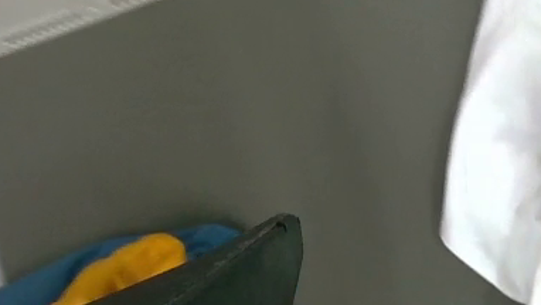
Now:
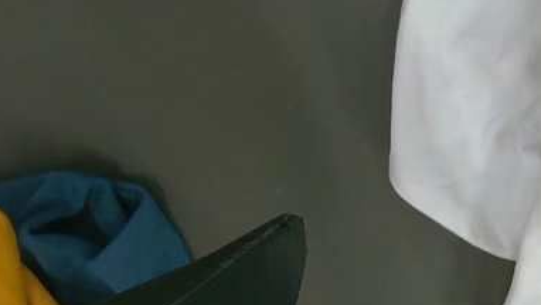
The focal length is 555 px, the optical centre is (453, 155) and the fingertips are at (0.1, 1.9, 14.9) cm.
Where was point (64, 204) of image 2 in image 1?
[211, 244]
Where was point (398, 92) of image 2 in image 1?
[451, 174]
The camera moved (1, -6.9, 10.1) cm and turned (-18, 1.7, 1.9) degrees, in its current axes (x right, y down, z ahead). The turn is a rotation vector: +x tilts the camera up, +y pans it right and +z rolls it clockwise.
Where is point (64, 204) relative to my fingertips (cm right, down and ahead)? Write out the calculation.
In image 1: (211, 244)
Lens distortion: small
Without the rotation = (211, 244) rotated by (18, -1.7, -1.9) degrees = (192, 77)
Disparity in x = 192 - 64 = 128 px
Pixels from centre = 192 - 453 = -261 px
Depth = (focal length * move right - pixels from centre * move ahead) / disparity = (555 * 1 - (-261) * 10.1) / 128 = (555 - (-2636.1)) / 128 = 3191.1 / 128 = 24.9 cm
Right of the camera ≈ -17.7 cm
Down from the camera ≈ 2.3 cm
From the fingertips = (right, down, depth) - fingertips = (-17.7, 2.3, 24.9) - (0.1, 1.9, 14.9) = (-17.8, 0.4, 10.0) cm
Is that point where the fingertips would close? no
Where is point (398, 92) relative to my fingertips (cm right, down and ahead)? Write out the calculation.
In image 1: (451, 174)
Lens distortion: small
Without the rotation = (451, 174) rotated by (18, -1.7, -1.9) degrees = (432, -4)
Disparity in y = -4 - 92 = -96 px
Pixels from centre = -4 - 155 = -159 px
Depth = (focal length * move down - pixels from centre * move ahead) / disparity = (555 * (-6.9) - (-159) * 10.1) / (-96) = (-3829.5 - (-1605.9)) / (-96) = -2223.6 / (-96) = 23.2 cm
Right of the camera = (x - centre x) * depth / focal length = (398 - 453) * 23.2 / 555 = -2.3 cm
Down from the camera = (y - centre y) * depth / focal length = (92 - 155) * 23.2 / 555 = -2.6 cm
From the fingertips = (right, down, depth) - fingertips = (-2.3, -2.6, 23.2) - (0.1, 1.9, 14.9) = (-2.4, -4.5, 8.3) cm
Is that point where the fingertips would close? no
